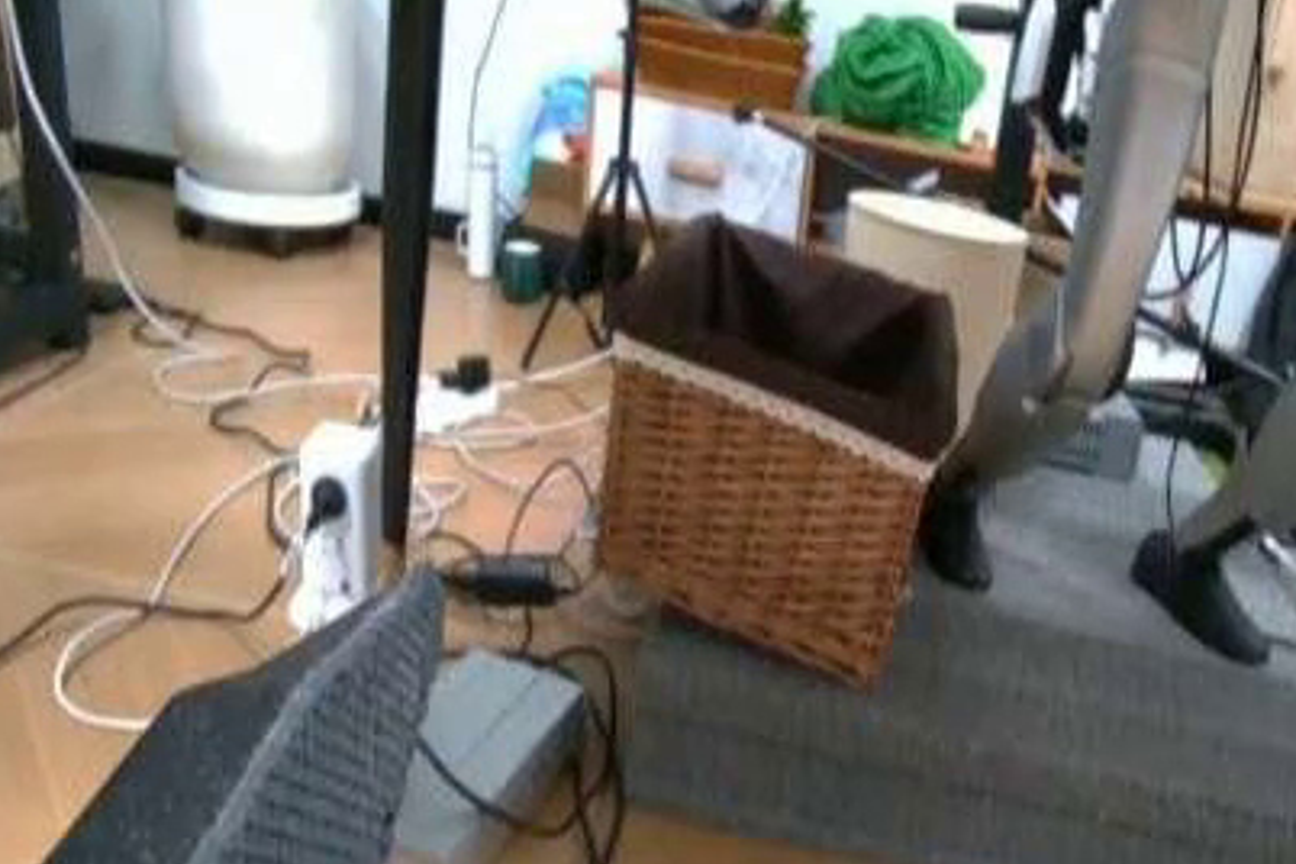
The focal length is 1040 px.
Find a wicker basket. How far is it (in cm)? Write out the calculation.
Pixel: (759, 507)
Endpoints: (607, 456), (907, 576)
Apparent size = sqrt((907 - 607)^2 + (576 - 456)^2) = 323 px
Physical size: about 29.1 cm
Depth = focal length * physical size / apparent size = 1040 * 29.1 / 323 = 93.7 cm
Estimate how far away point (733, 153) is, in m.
2.221
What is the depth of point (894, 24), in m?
2.226
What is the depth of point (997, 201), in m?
1.824
